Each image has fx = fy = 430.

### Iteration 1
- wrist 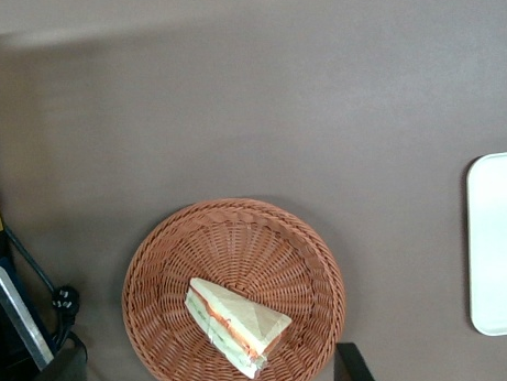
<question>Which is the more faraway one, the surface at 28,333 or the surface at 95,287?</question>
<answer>surface at 95,287</answer>
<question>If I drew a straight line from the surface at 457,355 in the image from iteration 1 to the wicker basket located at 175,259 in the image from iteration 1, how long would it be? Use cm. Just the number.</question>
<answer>44.0</answer>
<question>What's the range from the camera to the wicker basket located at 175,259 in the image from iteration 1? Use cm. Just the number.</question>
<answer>59.6</answer>

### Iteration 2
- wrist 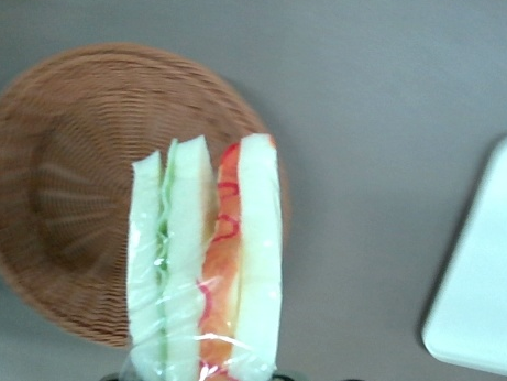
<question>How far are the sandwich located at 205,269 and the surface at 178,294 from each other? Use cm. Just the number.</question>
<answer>1.0</answer>
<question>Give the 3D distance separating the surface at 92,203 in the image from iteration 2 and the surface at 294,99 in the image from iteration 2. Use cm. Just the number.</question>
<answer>23.1</answer>
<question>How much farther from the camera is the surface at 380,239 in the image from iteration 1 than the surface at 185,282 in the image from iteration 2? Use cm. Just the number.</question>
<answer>47.5</answer>

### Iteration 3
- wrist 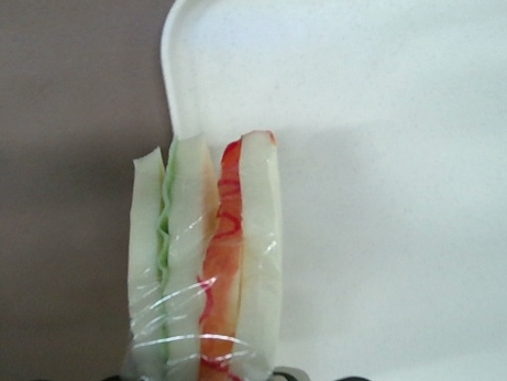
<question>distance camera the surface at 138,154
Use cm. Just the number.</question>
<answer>21.1</answer>

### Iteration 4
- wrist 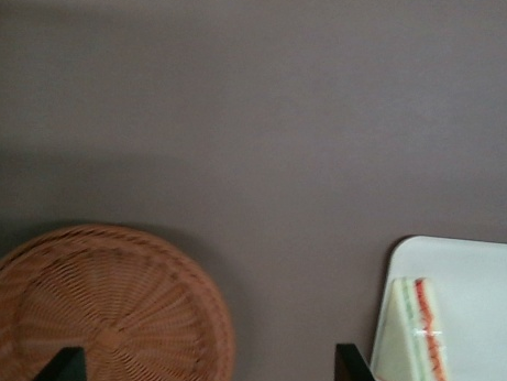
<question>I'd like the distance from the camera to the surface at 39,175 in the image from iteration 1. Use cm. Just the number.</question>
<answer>59.3</answer>
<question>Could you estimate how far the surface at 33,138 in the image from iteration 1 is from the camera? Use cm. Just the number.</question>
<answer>58.6</answer>
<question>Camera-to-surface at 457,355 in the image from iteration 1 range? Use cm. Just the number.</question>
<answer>61.4</answer>
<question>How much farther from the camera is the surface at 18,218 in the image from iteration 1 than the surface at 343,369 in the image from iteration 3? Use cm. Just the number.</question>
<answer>36.5</answer>
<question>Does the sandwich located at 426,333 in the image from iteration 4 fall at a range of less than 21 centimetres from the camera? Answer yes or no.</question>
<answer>no</answer>
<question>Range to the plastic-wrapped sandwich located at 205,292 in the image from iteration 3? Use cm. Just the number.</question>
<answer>11.8</answer>
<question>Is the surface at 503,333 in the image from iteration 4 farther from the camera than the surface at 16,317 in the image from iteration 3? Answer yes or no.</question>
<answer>yes</answer>
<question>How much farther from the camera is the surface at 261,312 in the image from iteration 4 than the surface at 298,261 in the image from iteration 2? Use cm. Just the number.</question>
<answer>7.2</answer>
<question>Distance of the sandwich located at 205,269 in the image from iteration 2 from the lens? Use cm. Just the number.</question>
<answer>11.9</answer>
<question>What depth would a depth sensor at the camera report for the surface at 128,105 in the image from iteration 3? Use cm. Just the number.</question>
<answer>20.5</answer>
